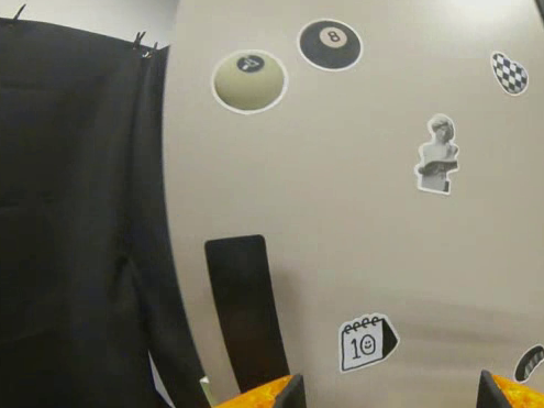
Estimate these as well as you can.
<question>In terms of distance from the camera, by what margin does pixel (125, 264) exceed pixel (102, 363)? In mm, please. A rough figure will do. Digits only.</question>
<answer>196</answer>
<question>How far back from the lens is pixel (142, 302)? In mm, please. A rough figure will do. Digits only.</question>
<answer>993</answer>
<question>Let me know the depth of pixel (156, 398). In mm, please. A rough figure will do. Digits only.</question>
<answer>915</answer>
<question>What's the camera's distance to pixel (157, 330)? In mm, please. A rough figure will do. Digits only.</question>
<answer>976</answer>
